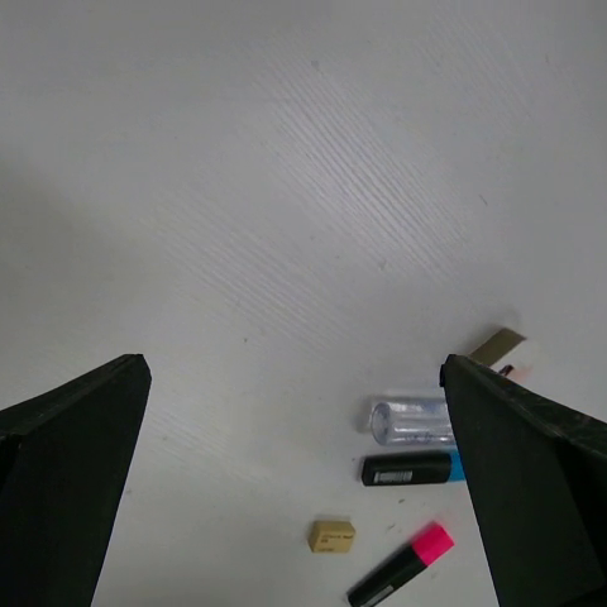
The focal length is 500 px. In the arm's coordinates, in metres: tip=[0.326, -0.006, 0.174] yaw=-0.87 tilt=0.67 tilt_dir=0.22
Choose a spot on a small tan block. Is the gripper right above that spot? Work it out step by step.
Small tan block: pixel (331, 536)
Going straight down, the gripper lands at: (210, 260)
Offset right in the image ≈ 0.078 m
Offset up in the image ≈ -0.225 m
Image right, in the arm's axes = (cos(yaw), sin(yaw)) = (cos(-0.87), sin(-0.87)) = (0.645, -0.764)
Image up, in the arm's axes = (-sin(yaw), cos(yaw)) = (0.764, 0.645)
Move = offset right × image right + offset up × image up = 0.078 × (0.645, -0.764) + (-0.225) × (0.764, 0.645) = (-0.122, -0.205) m
Target = tip + move = (0.326, -0.006) + (-0.122, -0.205) = (0.204, -0.211) m
Distance to move = √((-0.122)² + (-0.205)²) = 0.239 m
Lined up (within 0.02 m)? 0.239 ≥ 0.02, so no
